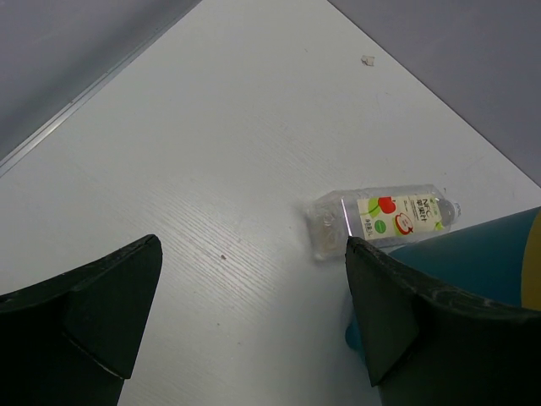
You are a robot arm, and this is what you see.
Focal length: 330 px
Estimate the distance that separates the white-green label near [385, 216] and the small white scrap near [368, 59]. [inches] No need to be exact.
13 in

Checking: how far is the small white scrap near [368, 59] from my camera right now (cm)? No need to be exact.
59 cm

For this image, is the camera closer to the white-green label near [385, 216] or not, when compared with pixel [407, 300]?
no

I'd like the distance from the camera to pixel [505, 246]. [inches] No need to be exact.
10 in

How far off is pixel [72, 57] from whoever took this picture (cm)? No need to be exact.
39 cm

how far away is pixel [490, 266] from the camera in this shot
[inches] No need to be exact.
10 in

